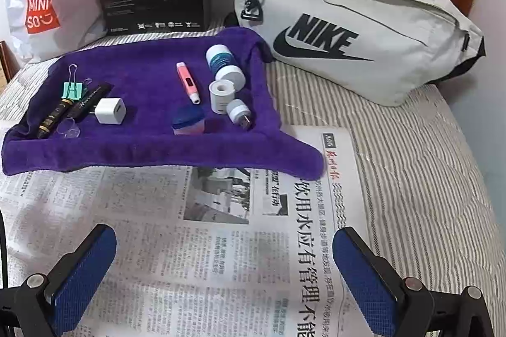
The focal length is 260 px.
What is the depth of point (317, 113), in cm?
31.1
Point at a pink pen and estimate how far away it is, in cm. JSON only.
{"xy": [184, 73], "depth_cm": 33.2}
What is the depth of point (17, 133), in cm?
25.5
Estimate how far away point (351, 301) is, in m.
0.172
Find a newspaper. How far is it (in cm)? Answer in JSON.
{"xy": [223, 303], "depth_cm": 17.8}
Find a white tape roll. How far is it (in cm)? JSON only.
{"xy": [223, 92], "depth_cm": 28.4}
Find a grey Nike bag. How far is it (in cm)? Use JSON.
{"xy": [349, 17], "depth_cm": 27.0}
